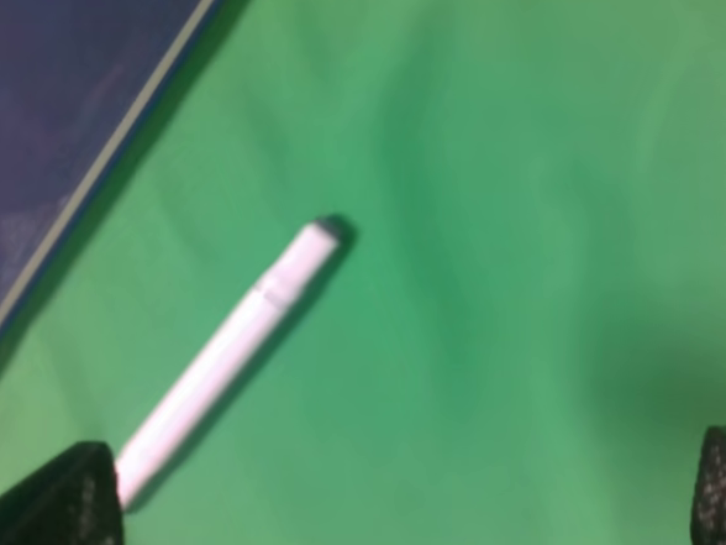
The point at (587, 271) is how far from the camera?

277 millimetres

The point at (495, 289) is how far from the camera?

282 millimetres

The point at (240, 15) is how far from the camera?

295 millimetres

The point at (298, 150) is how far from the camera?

293 millimetres

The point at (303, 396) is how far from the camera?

295 millimetres

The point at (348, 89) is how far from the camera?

289 millimetres

